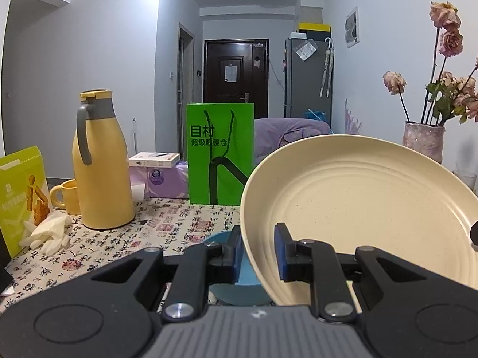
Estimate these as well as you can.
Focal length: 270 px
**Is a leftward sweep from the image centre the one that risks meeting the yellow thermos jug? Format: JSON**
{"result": "yes"}

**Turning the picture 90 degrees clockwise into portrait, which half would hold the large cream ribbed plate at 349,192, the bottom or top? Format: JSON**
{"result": "bottom"}

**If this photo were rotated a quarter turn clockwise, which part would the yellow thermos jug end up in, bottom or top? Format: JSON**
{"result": "top"}

